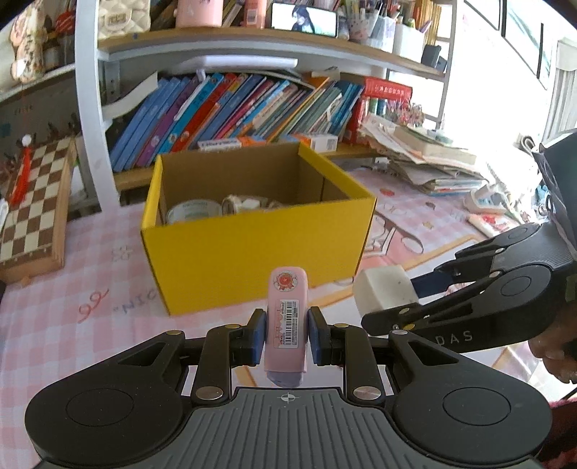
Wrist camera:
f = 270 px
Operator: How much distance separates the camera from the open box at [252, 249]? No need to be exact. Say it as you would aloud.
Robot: Twenty-six centimetres
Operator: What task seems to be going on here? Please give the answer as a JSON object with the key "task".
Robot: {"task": "handling a pink and white item with a gripper in front of an open yellow box"}
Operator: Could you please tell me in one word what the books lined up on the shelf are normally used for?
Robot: Reading
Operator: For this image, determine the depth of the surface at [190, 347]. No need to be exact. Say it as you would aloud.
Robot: Nine centimetres
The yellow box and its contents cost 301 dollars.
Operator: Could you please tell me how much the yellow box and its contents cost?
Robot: 301 dollars
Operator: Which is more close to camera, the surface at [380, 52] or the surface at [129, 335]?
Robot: The surface at [129, 335]
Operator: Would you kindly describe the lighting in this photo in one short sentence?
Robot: The scene is brightly lit, with strong light on the right side.
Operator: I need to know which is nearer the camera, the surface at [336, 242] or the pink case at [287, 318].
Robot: The pink case at [287, 318]
